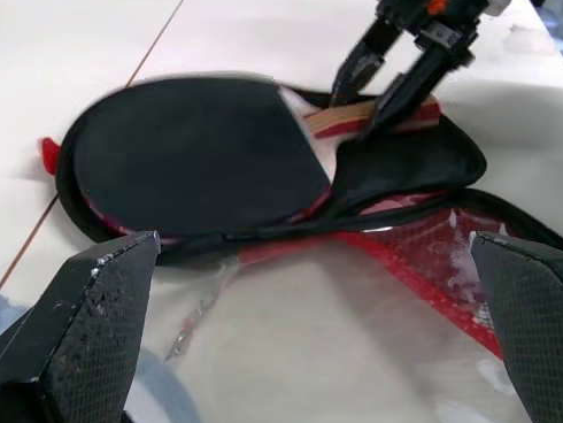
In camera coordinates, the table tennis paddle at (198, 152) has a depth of 301 millimeters.
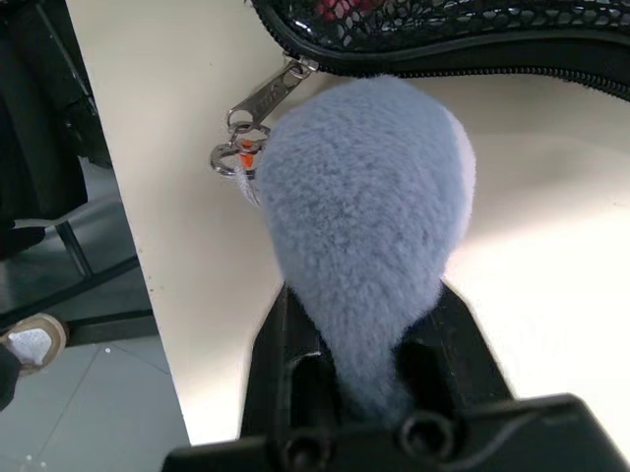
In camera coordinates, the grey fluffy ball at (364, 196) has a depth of 61 millimeters.
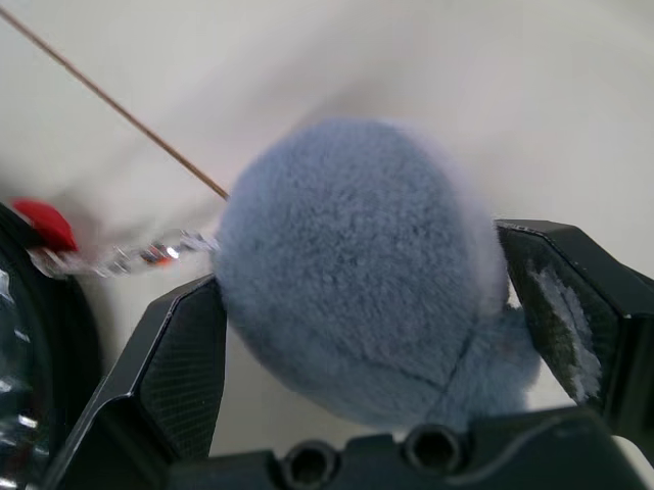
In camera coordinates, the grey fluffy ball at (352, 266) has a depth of 78 millimeters.
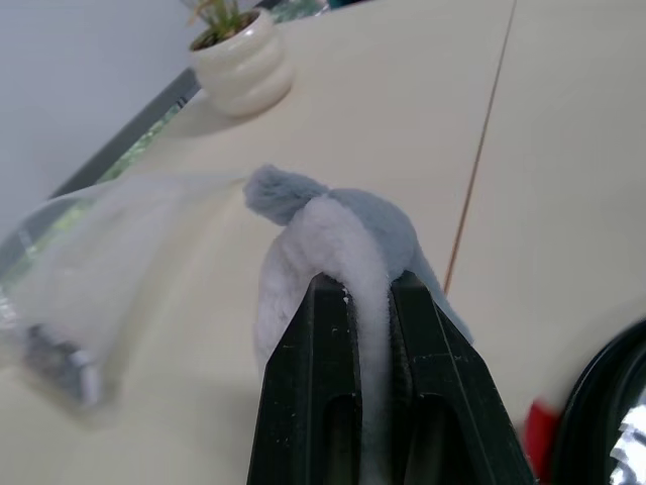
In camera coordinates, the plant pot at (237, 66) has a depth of 402 millimeters.
